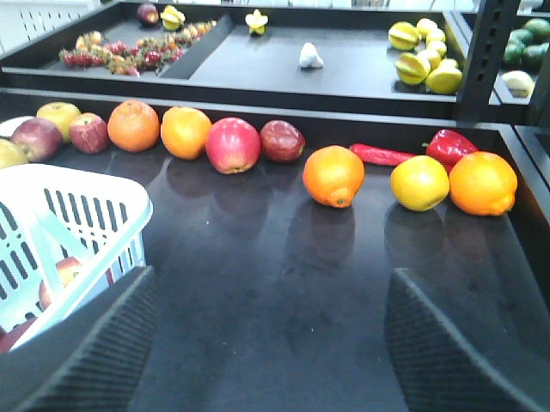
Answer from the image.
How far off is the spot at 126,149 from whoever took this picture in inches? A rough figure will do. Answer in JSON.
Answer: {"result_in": 31}
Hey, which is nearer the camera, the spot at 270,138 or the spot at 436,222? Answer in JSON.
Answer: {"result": "spot at 436,222"}
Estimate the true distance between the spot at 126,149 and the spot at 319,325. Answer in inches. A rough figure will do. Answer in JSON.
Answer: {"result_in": 20}
